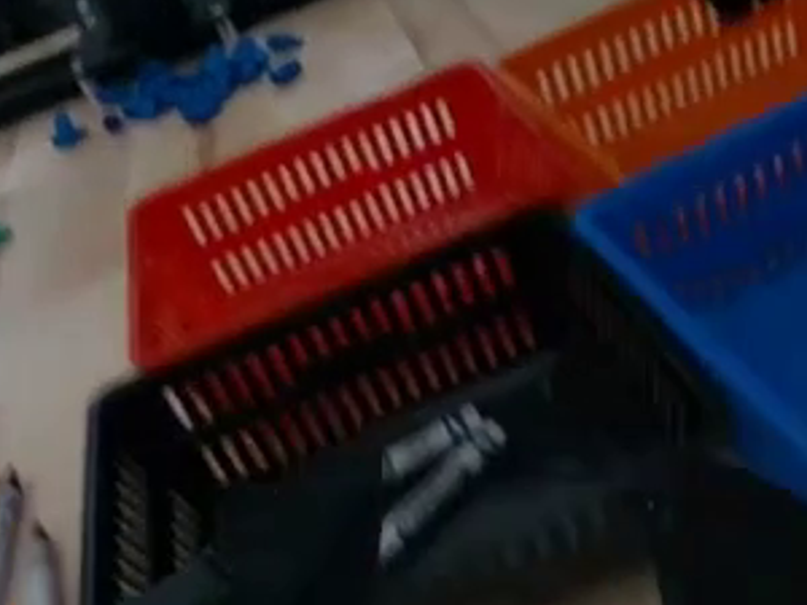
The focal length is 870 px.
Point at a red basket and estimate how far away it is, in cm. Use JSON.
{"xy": [348, 197], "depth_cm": 36.7}
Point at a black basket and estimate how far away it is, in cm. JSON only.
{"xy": [504, 326], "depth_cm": 28.6}
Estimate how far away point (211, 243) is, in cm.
36.2
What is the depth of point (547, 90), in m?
0.352
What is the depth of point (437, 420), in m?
0.284
